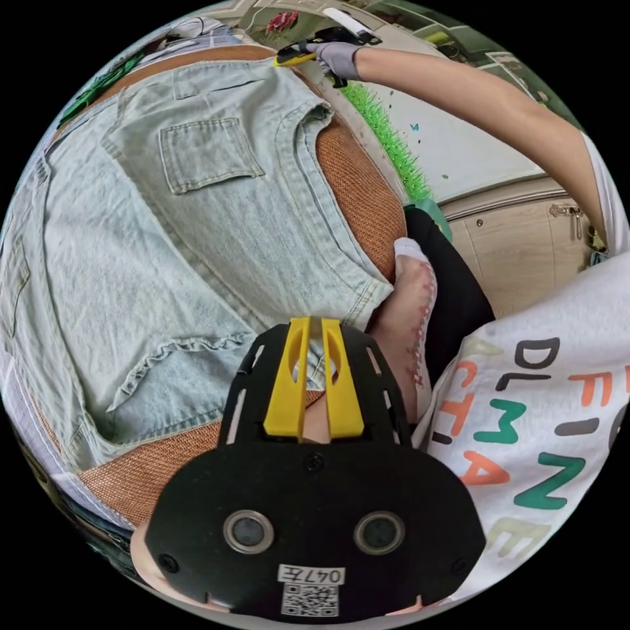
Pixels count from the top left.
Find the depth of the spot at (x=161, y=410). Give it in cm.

15.9

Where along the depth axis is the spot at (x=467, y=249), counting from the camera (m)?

1.054

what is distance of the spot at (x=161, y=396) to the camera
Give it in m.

0.163

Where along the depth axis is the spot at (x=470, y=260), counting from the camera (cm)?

108.0

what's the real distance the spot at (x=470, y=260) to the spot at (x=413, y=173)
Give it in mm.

793

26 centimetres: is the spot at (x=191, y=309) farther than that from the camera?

nope

